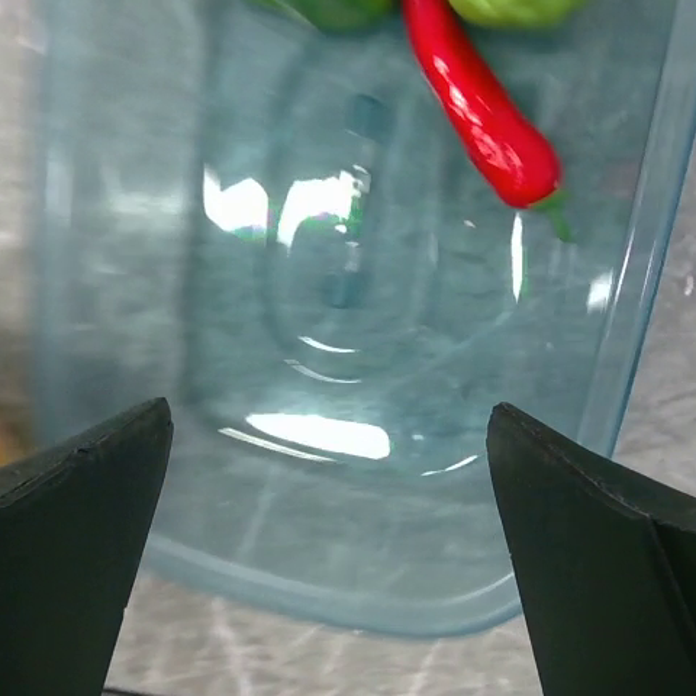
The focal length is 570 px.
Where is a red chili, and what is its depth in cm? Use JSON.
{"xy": [509, 151], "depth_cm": 24.2}
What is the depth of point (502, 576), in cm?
31.6
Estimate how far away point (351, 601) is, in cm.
33.9
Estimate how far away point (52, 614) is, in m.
0.09
